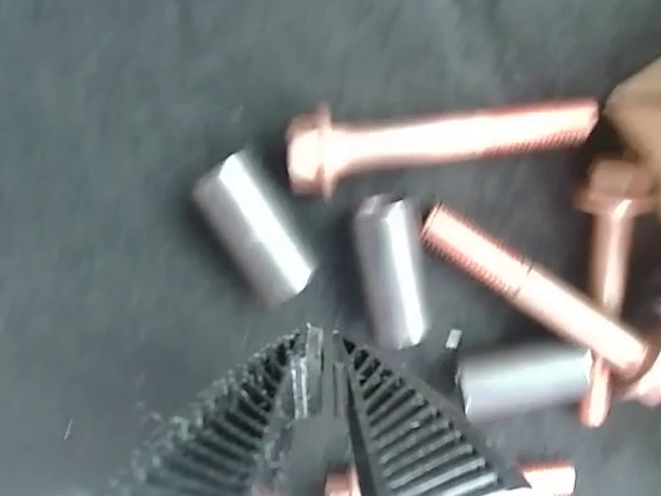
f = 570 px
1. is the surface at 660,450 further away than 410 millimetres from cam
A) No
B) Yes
A
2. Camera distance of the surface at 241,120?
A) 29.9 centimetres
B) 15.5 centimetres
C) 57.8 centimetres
B
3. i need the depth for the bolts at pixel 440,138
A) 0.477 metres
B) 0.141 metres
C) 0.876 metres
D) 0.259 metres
B
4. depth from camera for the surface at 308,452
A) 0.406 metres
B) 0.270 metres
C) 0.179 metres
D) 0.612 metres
C
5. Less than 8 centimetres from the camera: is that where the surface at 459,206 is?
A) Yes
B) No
B
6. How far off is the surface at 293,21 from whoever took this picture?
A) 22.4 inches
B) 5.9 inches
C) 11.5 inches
B
